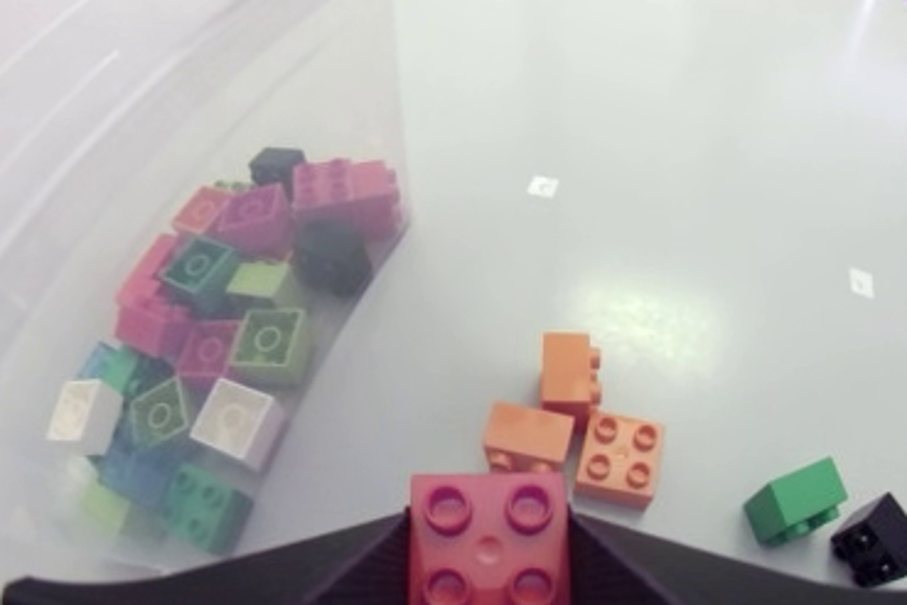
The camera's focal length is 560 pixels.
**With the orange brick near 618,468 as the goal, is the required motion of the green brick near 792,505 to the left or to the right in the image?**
Left

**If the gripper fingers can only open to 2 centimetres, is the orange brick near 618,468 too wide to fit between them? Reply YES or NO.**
YES

